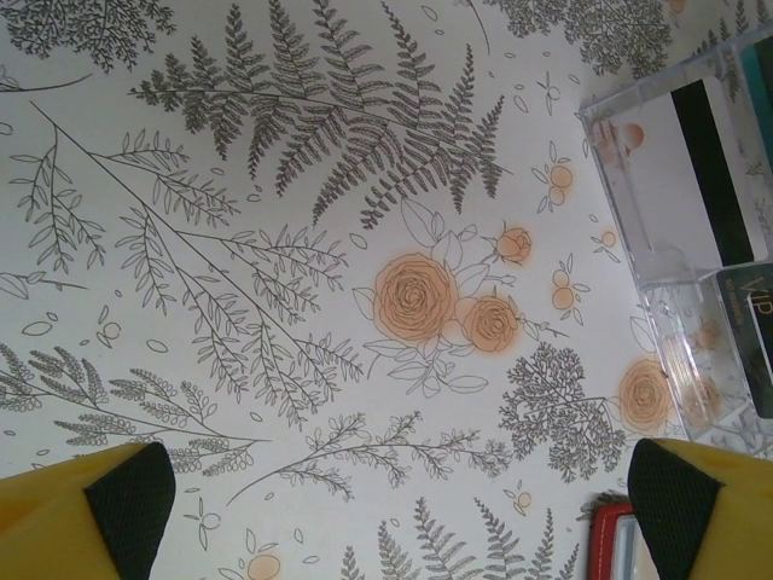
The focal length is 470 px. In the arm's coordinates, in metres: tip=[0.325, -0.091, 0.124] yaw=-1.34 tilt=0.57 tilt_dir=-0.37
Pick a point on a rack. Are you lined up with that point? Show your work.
Rack: at (695, 387)
Going straight down, the gripper lands at: (307, 377)
Offset right in the image ≈ 0.221 m
Offset up in the image ≈ -0.022 m
Image right, in the arm's axes = (cos(yaw), sin(yaw)) = (cos(-1.34), sin(-1.34)) = (0.229, -0.973)
Image up, in the arm's axes = (-sin(yaw), cos(yaw)) = (0.973, 0.229)
Move = offset right × image right + offset up × image up = 0.221 × (0.229, -0.973) + (-0.022) × (0.973, 0.229) = (0.029, -0.220) m
Target = tip + move = (0.325, -0.091) + (0.029, -0.220) = (0.354, -0.311) m
Length of the move = √(0.029² + (-0.220)²) = 0.222 m
Lined up (within 0.02 m)? 0.222 ≥ 0.02, so no
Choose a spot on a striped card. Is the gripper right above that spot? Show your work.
Striped card: at (658, 181)
Going straight down, the gripper lands at: (307, 377)
Offset right in the image ≈ 0.170 m
Offset up in the image ≈ 0.088 m
Image right, in the arm's axes = (cos(yaw), sin(yaw)) = (cos(-1.34), sin(-1.34)) = (0.229, -0.973)
Image up, in the arm's axes = (-sin(yaw), cos(yaw)) = (0.973, 0.229)
Move = offset right × image right + offset up × image up = 0.170 × (0.229, -0.973) + 0.088 × (0.973, 0.229) = (0.125, -0.145) m
Target = tip + move = (0.325, -0.091) + (0.125, -0.145) = (0.450, -0.236) m
Length of the move = √(0.125² + (-0.145)²) = 0.191 m
Lined up (within 0.02 m)? 0.191 ≥ 0.02, so no
